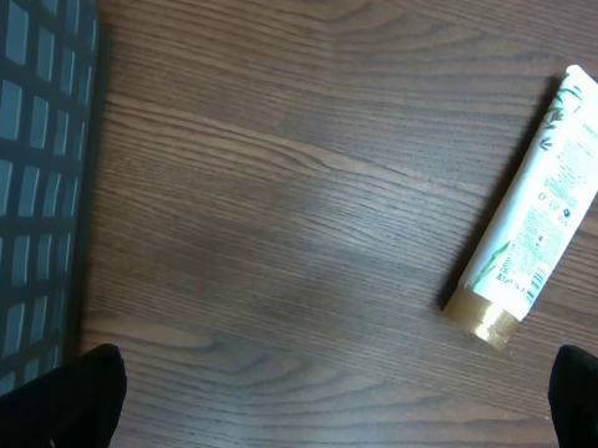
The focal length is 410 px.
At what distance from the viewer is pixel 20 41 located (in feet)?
0.663

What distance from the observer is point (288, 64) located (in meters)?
0.313

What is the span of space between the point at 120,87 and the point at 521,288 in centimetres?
32.8

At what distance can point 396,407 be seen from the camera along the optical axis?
30.7 centimetres

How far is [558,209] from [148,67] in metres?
0.317

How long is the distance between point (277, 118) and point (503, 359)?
0.257 metres

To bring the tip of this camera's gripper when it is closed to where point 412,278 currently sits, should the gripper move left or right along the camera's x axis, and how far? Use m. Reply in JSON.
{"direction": "right", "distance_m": 0.082}

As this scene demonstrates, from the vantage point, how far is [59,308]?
0.901 feet

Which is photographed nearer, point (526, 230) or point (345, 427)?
point (526, 230)

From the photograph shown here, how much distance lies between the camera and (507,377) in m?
0.304

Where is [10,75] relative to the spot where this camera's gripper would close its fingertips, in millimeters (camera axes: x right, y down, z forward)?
(-140, -103, 103)

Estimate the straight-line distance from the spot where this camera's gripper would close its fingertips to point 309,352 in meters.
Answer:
0.225

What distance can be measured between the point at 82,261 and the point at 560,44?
406 millimetres

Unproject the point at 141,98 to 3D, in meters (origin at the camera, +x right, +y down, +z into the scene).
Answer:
(-0.119, -0.095, 0.317)

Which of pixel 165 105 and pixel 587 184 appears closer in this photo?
pixel 587 184

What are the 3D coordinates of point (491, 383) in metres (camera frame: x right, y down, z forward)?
(0.151, 0.126, 0.304)

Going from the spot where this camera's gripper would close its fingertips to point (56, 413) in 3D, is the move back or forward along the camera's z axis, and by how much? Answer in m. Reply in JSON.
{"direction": "back", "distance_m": 0.018}

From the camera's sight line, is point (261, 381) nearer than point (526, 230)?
No

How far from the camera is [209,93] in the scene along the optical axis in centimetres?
31.5

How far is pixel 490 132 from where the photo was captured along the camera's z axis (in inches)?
12.04

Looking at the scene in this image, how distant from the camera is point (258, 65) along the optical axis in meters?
0.314

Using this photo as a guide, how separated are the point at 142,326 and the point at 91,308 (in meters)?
0.041

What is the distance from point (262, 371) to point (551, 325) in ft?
0.752

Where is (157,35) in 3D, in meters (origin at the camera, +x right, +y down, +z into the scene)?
(-0.107, -0.144, 0.317)

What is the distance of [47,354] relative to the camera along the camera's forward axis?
26.4 centimetres
